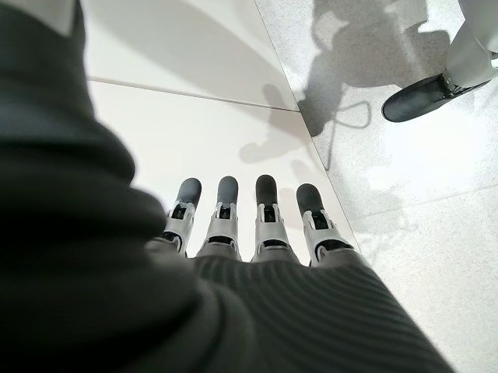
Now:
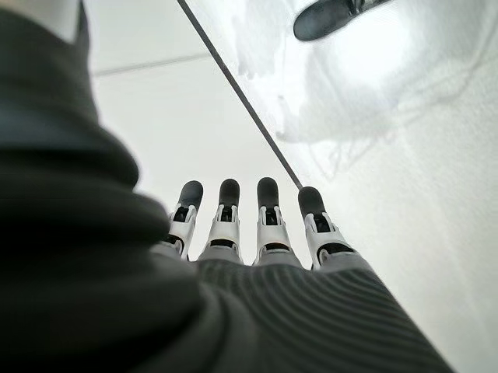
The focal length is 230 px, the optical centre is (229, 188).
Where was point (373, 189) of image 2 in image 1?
[444, 271]
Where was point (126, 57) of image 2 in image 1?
[250, 98]
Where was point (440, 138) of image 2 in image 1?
out of view
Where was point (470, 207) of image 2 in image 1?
out of view
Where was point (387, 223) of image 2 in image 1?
[456, 315]
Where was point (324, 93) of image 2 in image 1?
[399, 163]
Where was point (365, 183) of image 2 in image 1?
[435, 263]
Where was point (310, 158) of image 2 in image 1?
[375, 224]
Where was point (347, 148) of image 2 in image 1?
[418, 221]
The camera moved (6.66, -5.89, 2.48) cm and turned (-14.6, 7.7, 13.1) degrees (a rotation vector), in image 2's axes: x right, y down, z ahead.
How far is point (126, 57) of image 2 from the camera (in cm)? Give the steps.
Same point in image 1: (250, 98)
Lens distortion: small
With the camera's turn undone = (250, 98) rotated by (14.6, -7.7, -13.1) degrees = (188, 22)
Disparity in x = 188 - 126 = 62 px
Pixels from centre = 188 - 229 = -41 px
Depth = (focal length × move right - pixels from centre × move ahead) / disparity = (230 × 6.66 - (-41) × 2.48) / 62 = (1531.8 - (-101.68)) / 62 = 1633.48 / 62 = 26.3 cm
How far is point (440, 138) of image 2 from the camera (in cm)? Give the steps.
Same point in image 1: out of view, so can't triangulate
Estimated depth ≈ 44.2 cm
